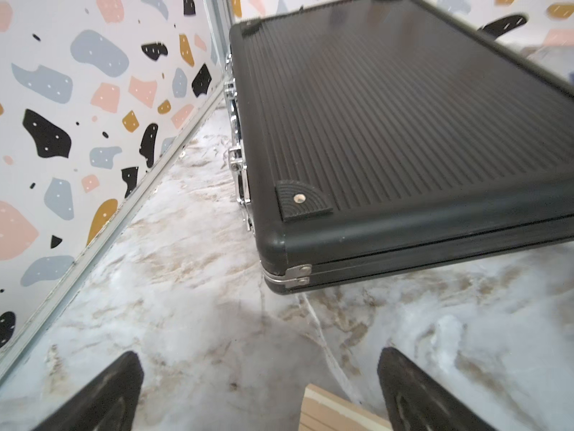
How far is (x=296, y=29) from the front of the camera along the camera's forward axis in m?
0.254

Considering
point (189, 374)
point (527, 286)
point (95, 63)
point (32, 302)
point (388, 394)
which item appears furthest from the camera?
point (95, 63)

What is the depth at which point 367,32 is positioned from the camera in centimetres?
23.4

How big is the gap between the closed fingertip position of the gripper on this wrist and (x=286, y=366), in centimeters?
5.4

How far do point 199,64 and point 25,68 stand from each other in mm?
247

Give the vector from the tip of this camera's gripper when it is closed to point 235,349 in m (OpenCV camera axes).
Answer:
(-0.021, 0.023, 0.050)

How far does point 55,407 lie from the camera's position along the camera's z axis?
0.126m

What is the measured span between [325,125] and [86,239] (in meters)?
0.283

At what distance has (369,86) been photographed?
18.3cm

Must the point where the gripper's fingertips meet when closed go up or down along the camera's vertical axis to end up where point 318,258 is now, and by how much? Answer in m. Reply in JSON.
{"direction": "up", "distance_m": 0.034}

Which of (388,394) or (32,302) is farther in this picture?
(32,302)

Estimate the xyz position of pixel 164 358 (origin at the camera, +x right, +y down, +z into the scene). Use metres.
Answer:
(-0.078, 0.084, 0.141)

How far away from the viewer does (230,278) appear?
17.0cm

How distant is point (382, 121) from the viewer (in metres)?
0.160

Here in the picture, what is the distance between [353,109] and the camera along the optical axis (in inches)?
6.66

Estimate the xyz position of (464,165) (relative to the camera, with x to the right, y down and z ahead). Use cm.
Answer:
(8.9, -2.4, 13.5)

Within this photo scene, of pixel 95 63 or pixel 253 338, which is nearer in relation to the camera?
pixel 253 338

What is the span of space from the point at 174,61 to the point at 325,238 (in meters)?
0.372

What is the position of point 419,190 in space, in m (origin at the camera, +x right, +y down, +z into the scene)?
(0.064, -0.011, 0.127)

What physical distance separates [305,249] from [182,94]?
36.6cm

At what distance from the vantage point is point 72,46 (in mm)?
225

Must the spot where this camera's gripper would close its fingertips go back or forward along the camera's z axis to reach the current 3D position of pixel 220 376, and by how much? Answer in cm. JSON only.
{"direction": "forward", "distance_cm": 4.2}

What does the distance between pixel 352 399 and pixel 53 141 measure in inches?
12.74

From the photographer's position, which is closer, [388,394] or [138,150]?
[388,394]

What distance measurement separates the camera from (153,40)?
0.310m

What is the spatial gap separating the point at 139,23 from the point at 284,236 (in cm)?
34.2

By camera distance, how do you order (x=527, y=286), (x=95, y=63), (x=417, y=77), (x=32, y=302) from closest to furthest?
(x=527, y=286)
(x=417, y=77)
(x=32, y=302)
(x=95, y=63)
